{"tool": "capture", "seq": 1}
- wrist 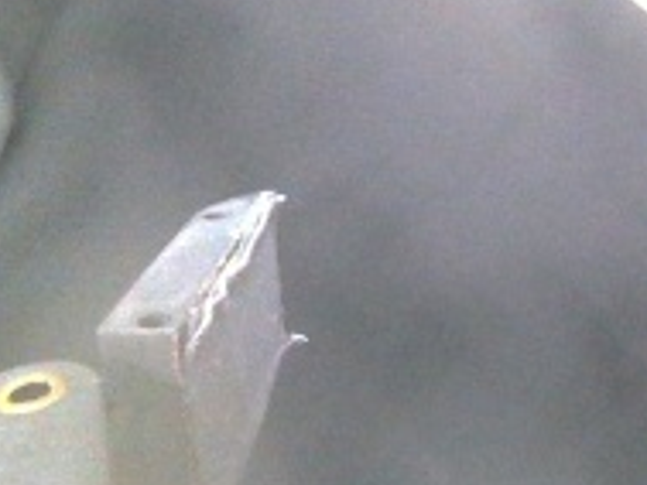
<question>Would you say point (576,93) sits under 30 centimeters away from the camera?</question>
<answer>Yes</answer>
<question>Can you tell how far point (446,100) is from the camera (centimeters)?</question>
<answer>19.1</answer>
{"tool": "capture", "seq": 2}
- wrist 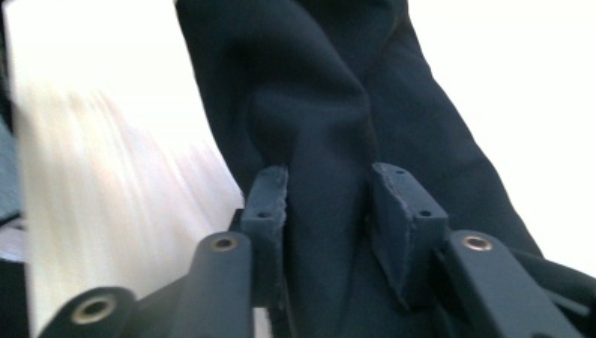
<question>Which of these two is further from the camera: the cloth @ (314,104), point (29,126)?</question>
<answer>point (29,126)</answer>
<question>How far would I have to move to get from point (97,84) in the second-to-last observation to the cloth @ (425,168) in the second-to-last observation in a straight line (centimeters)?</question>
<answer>9.7</answer>
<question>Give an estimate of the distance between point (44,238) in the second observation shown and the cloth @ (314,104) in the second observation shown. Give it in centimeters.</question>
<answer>17.2</answer>
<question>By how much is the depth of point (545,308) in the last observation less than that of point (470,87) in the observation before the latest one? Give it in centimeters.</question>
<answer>14.4</answer>
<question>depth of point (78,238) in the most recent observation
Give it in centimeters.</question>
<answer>18.0</answer>
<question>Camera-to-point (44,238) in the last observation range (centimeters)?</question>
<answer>18.1</answer>
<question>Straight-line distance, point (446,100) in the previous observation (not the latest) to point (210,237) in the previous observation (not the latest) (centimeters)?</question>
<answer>11.7</answer>
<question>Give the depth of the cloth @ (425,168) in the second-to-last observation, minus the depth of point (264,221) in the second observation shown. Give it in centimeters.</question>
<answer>10.9</answer>
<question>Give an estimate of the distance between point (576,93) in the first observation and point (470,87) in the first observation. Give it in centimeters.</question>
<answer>2.8</answer>
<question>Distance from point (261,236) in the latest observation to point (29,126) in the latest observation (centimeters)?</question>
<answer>25.2</answer>
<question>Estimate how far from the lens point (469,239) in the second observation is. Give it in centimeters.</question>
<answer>6.9</answer>
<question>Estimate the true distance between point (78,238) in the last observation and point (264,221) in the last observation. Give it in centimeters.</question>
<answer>15.8</answer>
